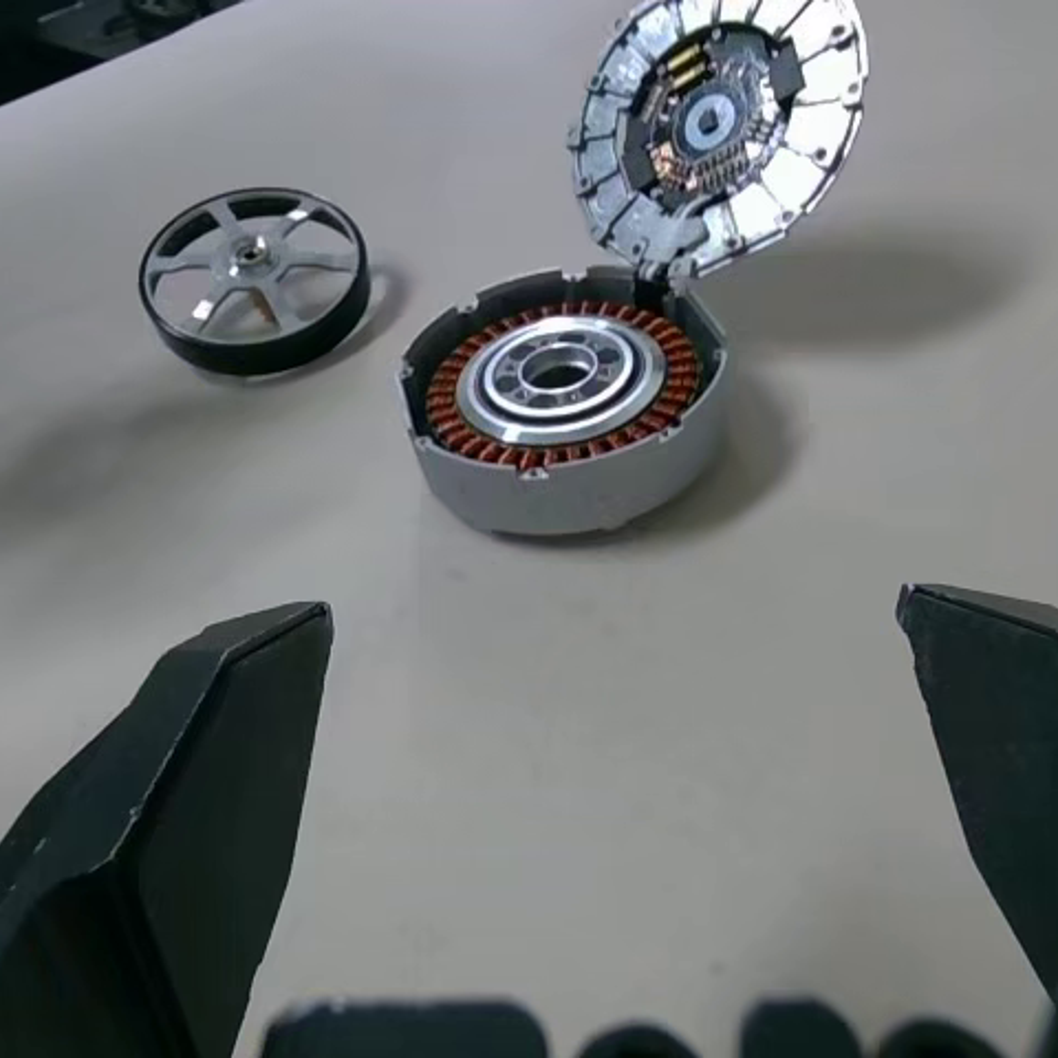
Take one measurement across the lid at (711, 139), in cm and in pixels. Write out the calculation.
Physical size ≈ 8.2 cm
Opposite edges: (569, 139), (851, 139)
Size in pixels = 851 − 569 = 282 px
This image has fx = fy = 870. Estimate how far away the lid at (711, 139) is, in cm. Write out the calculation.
Distance from the camera = focal length × physical size ÷ size in pixels = 870 × 8.2 ÷ 282 = 25.3 cm
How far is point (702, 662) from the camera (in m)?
0.199
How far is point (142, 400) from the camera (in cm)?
32.2
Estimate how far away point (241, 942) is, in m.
0.073
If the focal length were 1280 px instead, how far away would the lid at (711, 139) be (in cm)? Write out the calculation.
Distance from the camera = focal length × physical size ÷ size in pixels = 1280 × 8.2 ÷ 282 = 37.2 cm
